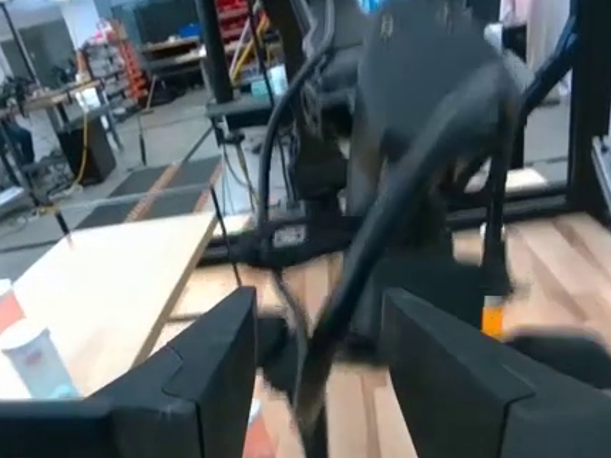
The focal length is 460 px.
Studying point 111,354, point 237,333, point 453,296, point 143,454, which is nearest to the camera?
point 143,454

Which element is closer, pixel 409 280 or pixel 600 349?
pixel 409 280

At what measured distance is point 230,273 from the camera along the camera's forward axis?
27.01 inches

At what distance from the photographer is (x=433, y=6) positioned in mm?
197

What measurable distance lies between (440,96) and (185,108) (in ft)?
17.208

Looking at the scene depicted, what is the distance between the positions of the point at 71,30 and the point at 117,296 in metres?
4.898

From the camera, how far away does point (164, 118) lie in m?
4.975

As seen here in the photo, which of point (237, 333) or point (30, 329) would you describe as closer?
point (237, 333)

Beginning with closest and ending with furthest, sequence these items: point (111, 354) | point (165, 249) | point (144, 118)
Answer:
point (111, 354)
point (165, 249)
point (144, 118)

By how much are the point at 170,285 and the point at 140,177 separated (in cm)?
361.9

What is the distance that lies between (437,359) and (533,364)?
14 millimetres

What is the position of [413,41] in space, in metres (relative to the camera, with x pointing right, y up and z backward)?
(0.044, 0.077, -0.190)

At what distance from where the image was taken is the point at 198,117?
5.016 meters

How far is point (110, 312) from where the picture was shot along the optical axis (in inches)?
14.58

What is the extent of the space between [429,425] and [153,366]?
1.91 inches

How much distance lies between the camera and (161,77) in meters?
4.804

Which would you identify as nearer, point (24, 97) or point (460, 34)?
point (460, 34)

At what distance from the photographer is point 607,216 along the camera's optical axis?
1.988ft

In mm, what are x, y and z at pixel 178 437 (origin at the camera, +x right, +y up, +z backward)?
(-14, -23, -50)

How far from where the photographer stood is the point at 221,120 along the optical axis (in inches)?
45.14

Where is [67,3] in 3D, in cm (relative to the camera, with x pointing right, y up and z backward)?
(-228.3, 216.7, -425.2)

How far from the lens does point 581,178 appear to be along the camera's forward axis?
2.055 feet

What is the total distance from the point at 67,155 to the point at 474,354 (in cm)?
433.6
